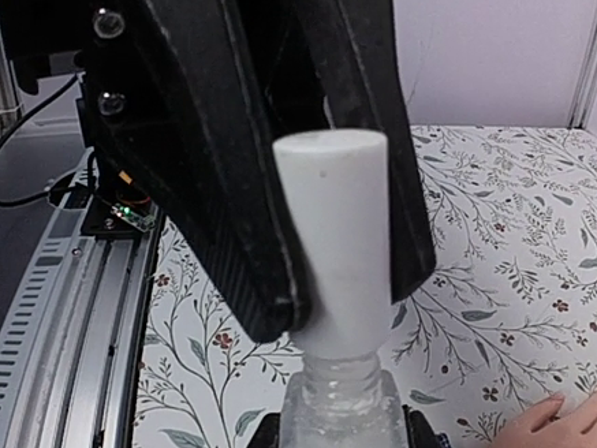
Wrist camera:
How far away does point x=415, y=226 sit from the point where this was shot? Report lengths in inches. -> 3in
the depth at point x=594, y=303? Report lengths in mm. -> 393mm
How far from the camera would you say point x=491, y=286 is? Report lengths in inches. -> 16in
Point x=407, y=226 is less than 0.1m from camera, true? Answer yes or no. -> yes
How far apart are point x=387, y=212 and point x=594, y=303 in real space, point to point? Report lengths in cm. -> 44cm
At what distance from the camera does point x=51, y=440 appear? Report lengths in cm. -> 28cm
